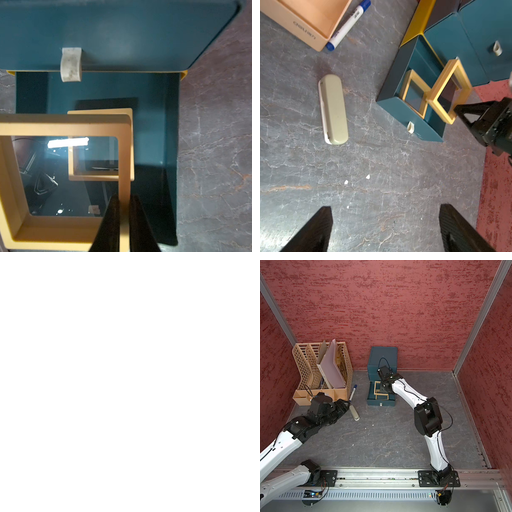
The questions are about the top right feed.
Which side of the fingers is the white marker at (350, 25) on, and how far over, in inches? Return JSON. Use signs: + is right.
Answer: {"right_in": -2.7}
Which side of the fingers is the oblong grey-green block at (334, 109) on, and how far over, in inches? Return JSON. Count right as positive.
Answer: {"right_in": -3.2}
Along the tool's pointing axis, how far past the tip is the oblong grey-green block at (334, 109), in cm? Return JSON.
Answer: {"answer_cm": 16.0}
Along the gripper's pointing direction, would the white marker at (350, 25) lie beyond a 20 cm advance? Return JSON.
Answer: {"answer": true}
